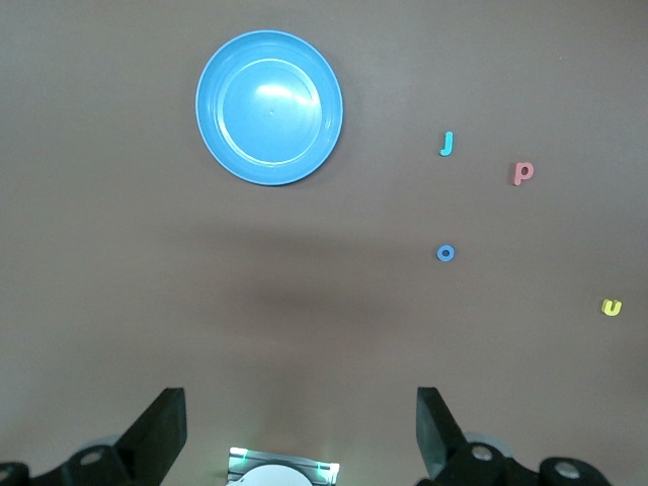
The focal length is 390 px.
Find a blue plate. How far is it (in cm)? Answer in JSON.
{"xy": [268, 95], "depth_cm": 53.7}
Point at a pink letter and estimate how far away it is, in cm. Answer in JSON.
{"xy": [522, 167], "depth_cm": 55.6}
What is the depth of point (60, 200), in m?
0.584
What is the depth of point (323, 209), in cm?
57.8
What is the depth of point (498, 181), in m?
0.565
